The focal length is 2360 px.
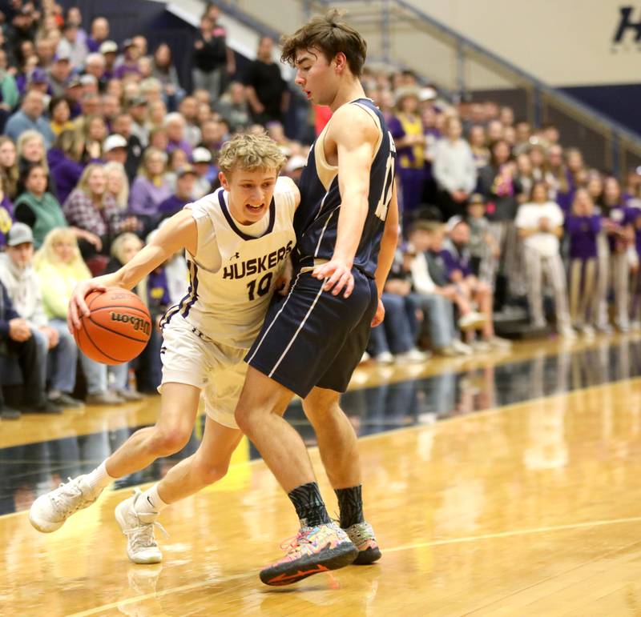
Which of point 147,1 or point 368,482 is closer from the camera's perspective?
point 368,482

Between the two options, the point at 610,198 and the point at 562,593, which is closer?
the point at 562,593

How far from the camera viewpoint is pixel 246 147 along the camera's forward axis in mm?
8109

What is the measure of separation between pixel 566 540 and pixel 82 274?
9670 millimetres

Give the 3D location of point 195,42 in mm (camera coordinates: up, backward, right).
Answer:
(3575, -31625, -1669)

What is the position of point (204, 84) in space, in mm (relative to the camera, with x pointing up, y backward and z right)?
(2908, -30594, -1501)

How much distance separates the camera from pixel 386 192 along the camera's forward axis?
28.3ft

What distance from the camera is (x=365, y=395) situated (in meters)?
18.8

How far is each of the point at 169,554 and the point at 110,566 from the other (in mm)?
390

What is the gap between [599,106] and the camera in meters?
42.4

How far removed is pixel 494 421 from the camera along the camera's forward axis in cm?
1585

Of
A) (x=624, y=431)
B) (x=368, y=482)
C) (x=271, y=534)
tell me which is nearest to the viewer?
(x=271, y=534)

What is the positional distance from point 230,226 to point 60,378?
375 inches

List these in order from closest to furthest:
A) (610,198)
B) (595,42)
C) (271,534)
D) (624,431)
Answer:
(271,534) → (624,431) → (610,198) → (595,42)

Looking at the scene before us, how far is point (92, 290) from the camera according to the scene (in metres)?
8.49

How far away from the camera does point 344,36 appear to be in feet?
27.5

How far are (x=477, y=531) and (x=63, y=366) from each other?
8548mm

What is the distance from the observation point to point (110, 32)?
3244 cm

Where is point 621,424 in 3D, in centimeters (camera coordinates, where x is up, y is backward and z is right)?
(-76, -1537, 196)

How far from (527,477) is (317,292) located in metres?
3.99

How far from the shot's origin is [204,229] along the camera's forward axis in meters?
8.44

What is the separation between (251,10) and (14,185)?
17.8m
